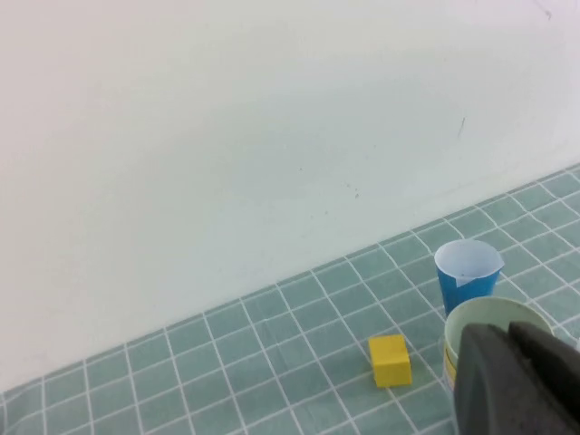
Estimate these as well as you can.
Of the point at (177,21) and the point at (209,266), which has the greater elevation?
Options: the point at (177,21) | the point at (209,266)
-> the point at (177,21)
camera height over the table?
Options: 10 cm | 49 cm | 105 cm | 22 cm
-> 49 cm
